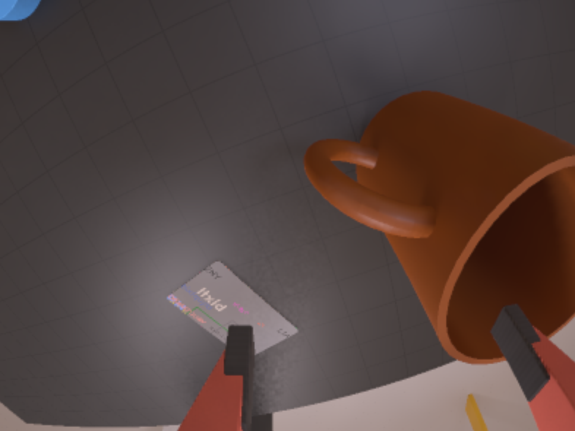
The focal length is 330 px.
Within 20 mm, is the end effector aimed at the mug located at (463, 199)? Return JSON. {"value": false}
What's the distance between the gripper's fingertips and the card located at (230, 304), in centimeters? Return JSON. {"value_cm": 15.4}
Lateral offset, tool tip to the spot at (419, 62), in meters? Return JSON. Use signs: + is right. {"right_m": 0.043}
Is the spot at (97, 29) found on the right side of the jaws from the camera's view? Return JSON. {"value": false}
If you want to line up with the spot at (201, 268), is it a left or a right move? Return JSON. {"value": "left"}
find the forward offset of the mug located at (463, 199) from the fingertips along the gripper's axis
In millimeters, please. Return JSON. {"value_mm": 12}
